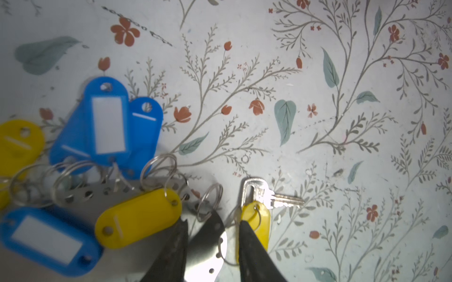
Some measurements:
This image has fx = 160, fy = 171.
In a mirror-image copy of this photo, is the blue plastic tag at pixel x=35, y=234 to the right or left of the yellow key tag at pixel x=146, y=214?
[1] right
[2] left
1
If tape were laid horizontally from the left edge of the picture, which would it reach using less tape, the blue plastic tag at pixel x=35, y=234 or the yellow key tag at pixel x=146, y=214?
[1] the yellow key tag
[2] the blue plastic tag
2
